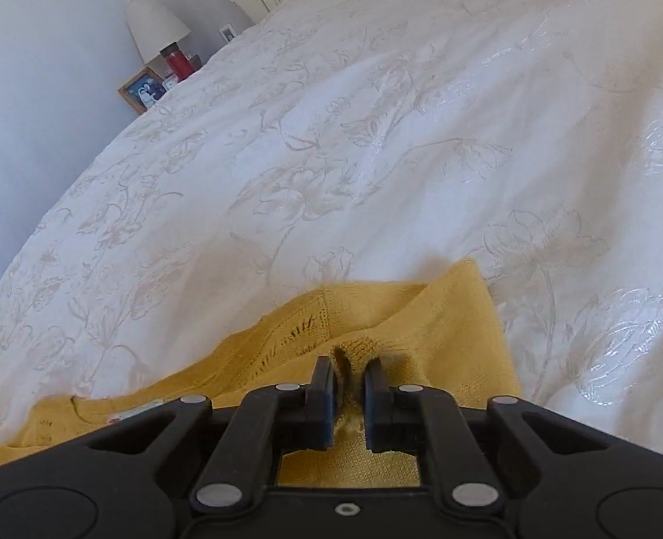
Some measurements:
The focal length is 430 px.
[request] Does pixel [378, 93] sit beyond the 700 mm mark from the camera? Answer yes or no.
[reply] no
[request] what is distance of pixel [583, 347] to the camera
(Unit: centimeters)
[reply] roughly 16.3 cm
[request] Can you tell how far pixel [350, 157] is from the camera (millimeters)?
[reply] roughly 328 mm
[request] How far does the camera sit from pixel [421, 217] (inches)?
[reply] roughly 10.3 in
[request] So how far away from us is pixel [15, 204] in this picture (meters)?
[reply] roughly 1.155 m
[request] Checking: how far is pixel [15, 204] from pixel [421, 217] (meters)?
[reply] roughly 1.437 m
